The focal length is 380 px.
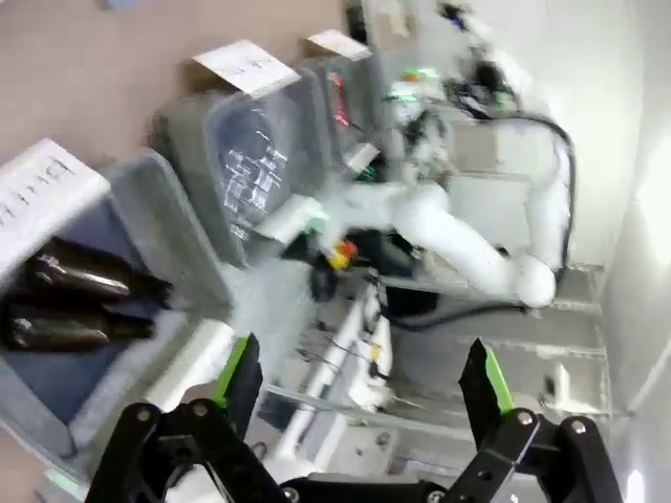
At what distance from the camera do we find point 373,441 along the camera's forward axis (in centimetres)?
116.8

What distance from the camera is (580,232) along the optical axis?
3332 mm

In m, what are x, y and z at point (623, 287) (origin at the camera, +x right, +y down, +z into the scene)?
(2.733, 0.289, 2.879)

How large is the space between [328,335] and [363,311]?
17.3 centimetres

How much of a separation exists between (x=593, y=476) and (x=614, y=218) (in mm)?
4063

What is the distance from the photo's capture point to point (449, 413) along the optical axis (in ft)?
8.776

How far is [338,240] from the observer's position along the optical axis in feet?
3.756

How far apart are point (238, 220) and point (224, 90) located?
0.188 meters

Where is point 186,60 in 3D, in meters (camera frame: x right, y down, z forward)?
(-0.207, -0.273, 0.451)

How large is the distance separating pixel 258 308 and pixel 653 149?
3148mm

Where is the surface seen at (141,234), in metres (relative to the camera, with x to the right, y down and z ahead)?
(-0.230, -0.027, 0.410)

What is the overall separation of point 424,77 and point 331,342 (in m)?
1.817

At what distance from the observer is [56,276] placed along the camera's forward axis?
11.17 inches

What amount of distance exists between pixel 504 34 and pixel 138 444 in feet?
11.557

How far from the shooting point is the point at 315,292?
3.918 ft

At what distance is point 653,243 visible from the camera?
2.251 m

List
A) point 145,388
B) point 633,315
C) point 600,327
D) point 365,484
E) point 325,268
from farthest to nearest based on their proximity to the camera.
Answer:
point 600,327, point 633,315, point 325,268, point 145,388, point 365,484

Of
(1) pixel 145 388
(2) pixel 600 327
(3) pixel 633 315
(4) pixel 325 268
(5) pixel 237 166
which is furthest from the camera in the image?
(2) pixel 600 327

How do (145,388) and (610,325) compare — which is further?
(610,325)

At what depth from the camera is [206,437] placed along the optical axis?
0.305 feet

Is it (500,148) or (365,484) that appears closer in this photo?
(365,484)

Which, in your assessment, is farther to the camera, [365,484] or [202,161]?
[202,161]

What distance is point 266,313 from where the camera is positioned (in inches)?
37.88
